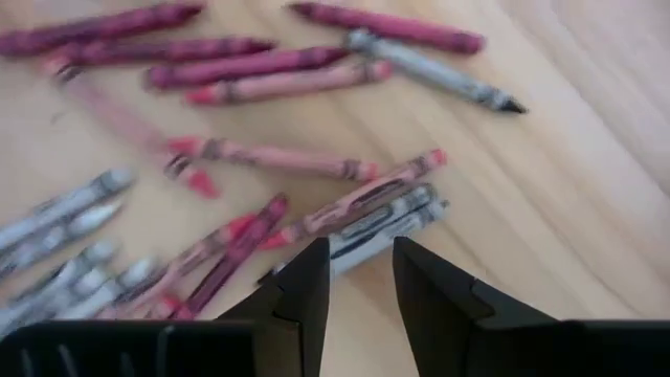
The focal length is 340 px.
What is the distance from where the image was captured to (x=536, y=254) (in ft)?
0.528

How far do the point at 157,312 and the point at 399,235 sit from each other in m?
0.110

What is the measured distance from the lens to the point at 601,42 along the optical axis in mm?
167

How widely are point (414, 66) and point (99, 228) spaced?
158mm

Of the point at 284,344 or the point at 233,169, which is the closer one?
the point at 284,344

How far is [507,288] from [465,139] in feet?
0.239

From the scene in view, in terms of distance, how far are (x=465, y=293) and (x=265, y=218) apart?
0.324 feet

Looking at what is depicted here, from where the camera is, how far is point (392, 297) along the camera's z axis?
0.156 metres

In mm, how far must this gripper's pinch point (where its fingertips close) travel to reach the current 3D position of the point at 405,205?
52

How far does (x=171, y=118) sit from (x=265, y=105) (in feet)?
0.139

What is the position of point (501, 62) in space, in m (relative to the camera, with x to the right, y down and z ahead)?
(0.081, -0.062, 0.163)

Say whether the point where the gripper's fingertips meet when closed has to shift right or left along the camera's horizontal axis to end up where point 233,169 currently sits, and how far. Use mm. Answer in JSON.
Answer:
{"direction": "left", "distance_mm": 56}

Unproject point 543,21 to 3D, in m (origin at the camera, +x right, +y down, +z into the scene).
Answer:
(0.103, -0.083, 0.165)

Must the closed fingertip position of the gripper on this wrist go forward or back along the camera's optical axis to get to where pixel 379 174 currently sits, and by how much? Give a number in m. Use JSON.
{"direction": "forward", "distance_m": 0.048}

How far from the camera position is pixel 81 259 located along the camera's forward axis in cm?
14.2

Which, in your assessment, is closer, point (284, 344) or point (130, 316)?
point (284, 344)

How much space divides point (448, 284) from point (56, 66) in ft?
0.582

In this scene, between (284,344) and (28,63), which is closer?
(284,344)

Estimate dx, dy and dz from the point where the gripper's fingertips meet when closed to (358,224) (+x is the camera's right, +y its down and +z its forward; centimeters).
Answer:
(0.0, -0.3, 4.3)

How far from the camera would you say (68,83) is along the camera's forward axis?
0.145 m

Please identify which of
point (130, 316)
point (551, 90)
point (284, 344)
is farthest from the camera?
point (551, 90)

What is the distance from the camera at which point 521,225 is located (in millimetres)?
161

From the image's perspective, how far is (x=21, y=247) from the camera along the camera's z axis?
14.0cm

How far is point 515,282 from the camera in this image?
0.160 metres

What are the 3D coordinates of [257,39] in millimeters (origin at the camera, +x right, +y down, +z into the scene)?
(-35, -69, 154)

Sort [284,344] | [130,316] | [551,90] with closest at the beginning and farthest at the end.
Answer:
1. [284,344]
2. [130,316]
3. [551,90]

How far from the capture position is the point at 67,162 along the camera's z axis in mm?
148
